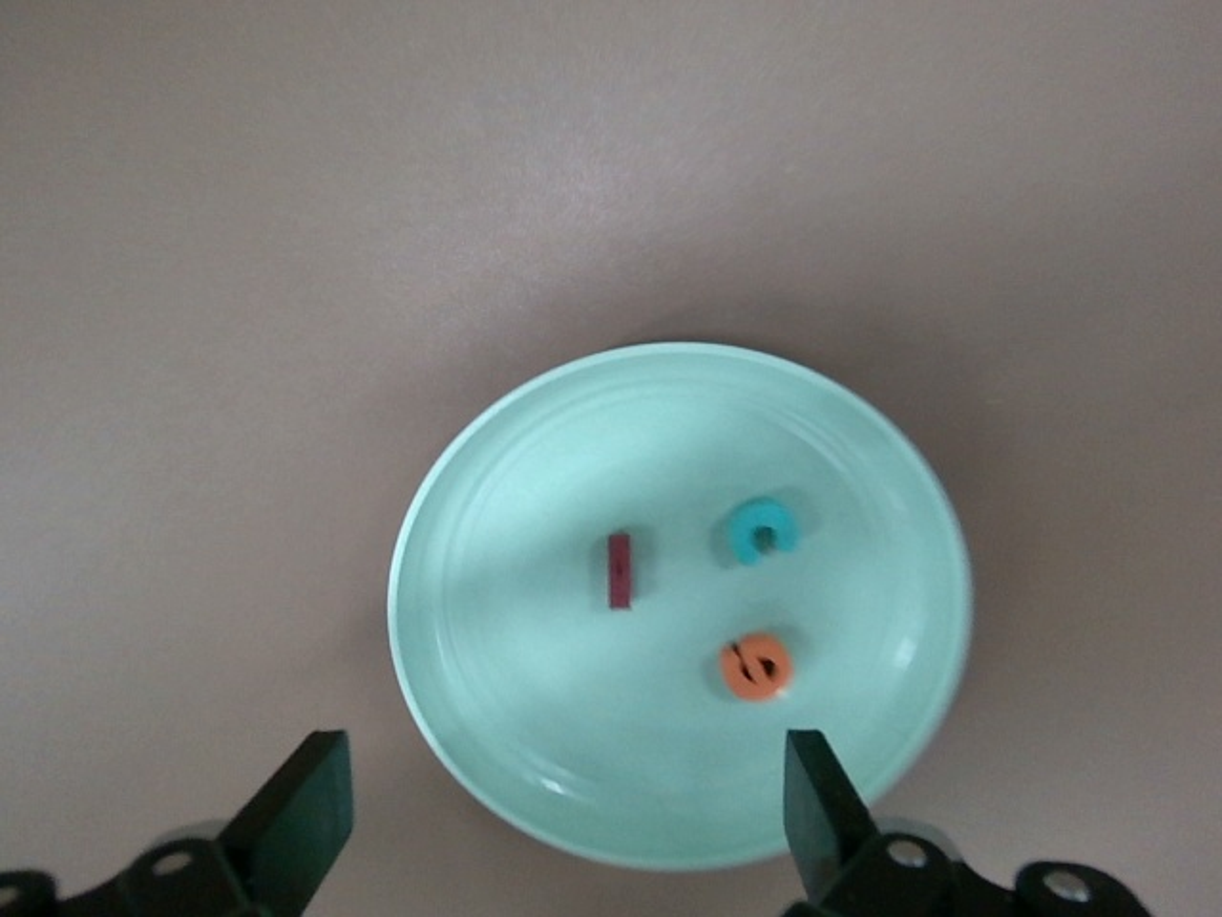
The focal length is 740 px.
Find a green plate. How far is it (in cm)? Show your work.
Pixel: (478, 726)
Edge pixels: (388, 607), (970, 607)
Size in pixels = 970 - 388 = 582 px
Physical size ≈ 19.5 cm
Distance = focal length · physical size / size in pixels = 740 · 19.5 / 582 = 24.8 cm
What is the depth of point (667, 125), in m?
0.232
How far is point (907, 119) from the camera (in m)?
0.231
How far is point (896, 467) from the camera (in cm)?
23.7
